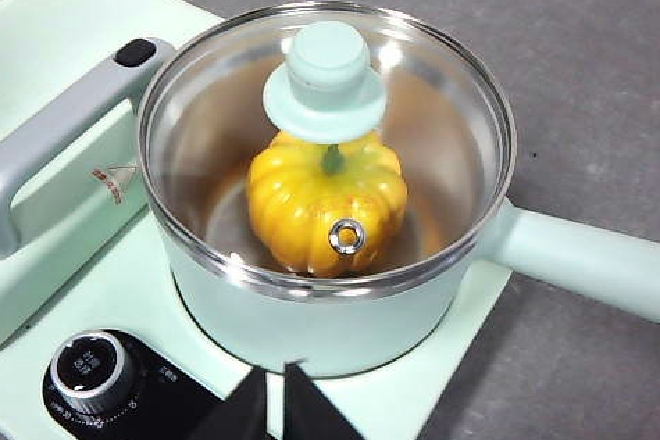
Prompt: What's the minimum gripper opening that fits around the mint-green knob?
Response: Roughly 4.4cm

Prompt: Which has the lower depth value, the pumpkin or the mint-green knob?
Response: The mint-green knob

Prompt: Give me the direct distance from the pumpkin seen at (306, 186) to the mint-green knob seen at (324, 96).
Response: Roughly 6.8cm

